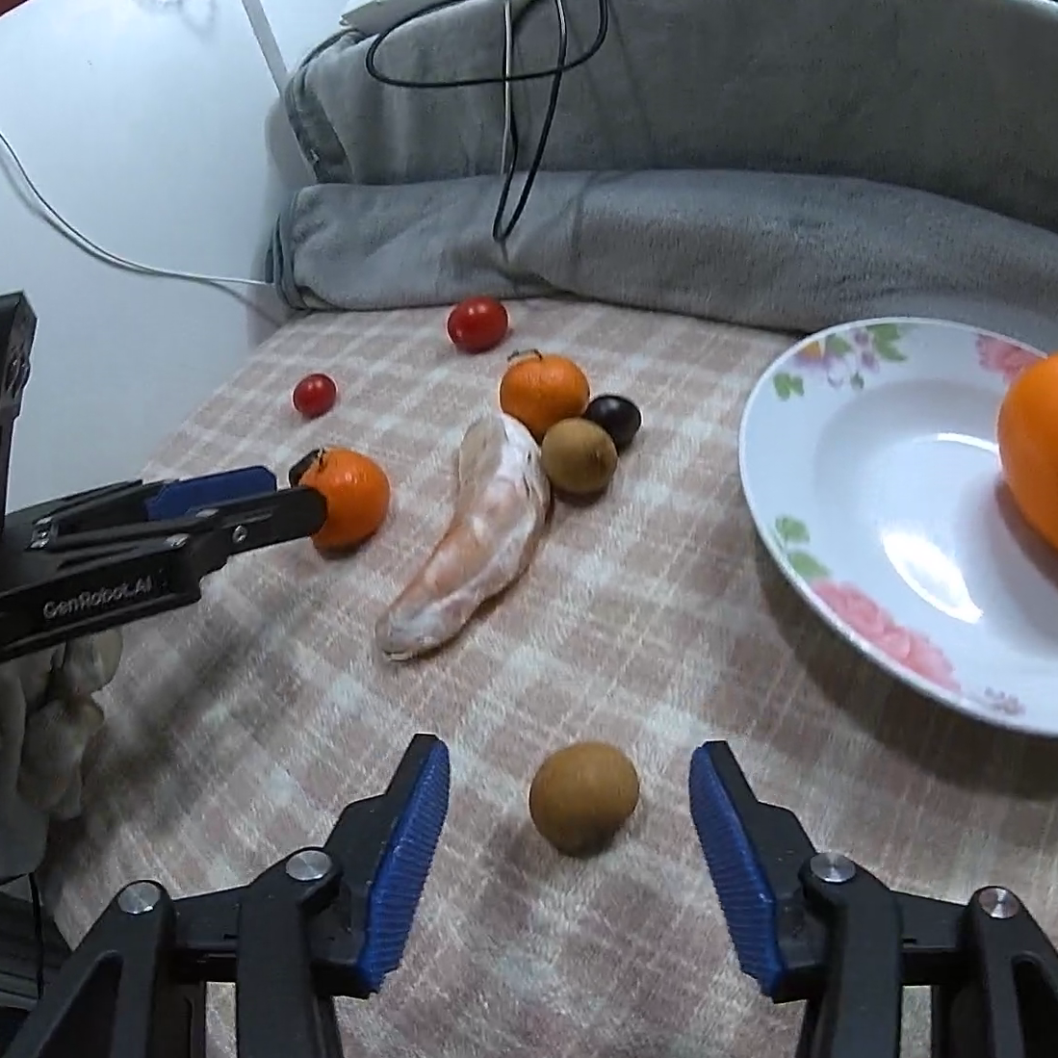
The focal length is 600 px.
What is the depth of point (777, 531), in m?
0.15
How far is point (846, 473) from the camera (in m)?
0.19
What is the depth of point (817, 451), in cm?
18.4
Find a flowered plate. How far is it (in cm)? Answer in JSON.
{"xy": [871, 478], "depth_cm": 18.7}
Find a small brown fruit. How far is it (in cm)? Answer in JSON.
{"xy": [582, 800], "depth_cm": 13.4}
